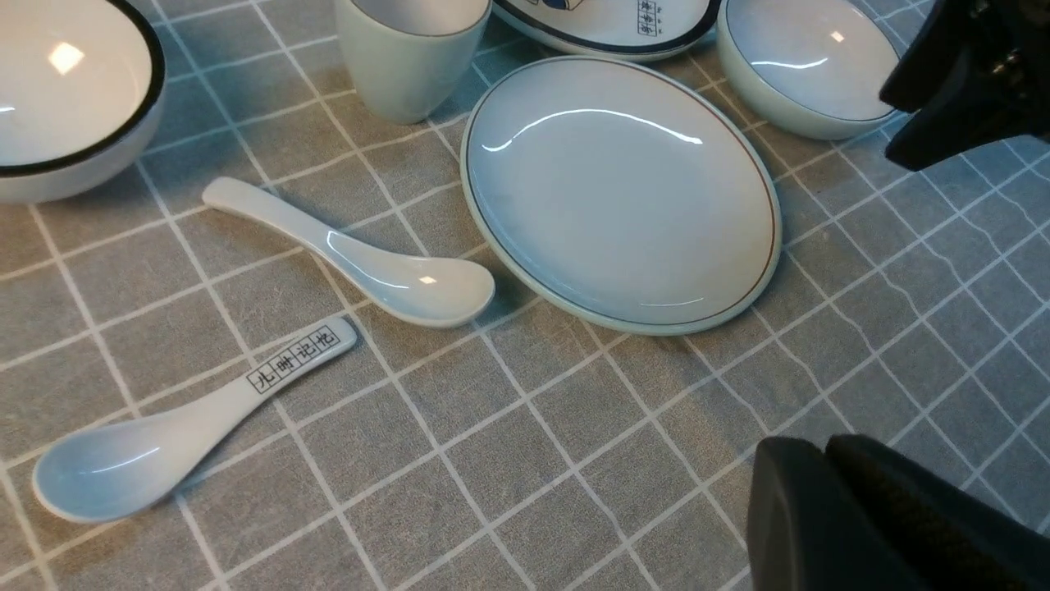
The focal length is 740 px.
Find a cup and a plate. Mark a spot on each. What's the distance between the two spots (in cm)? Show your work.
Cup: pixel (410, 39), depth ≈ 33.3 cm
Plate: pixel (621, 194), depth ≈ 41.5 cm
Difference across the image ≈ 11.9 cm
Depth difference = 41.5 - 33.3 = 8.2 cm
Distance = sqrt(difference across the image^2 + depth difference^2) = sqrt(11.9^2 + 8.2^2) = 14.5 cm
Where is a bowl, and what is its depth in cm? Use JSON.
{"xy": [82, 56], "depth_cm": 33.3}
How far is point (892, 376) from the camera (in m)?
0.412
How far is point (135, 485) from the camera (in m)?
0.271
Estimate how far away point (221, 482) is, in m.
0.294
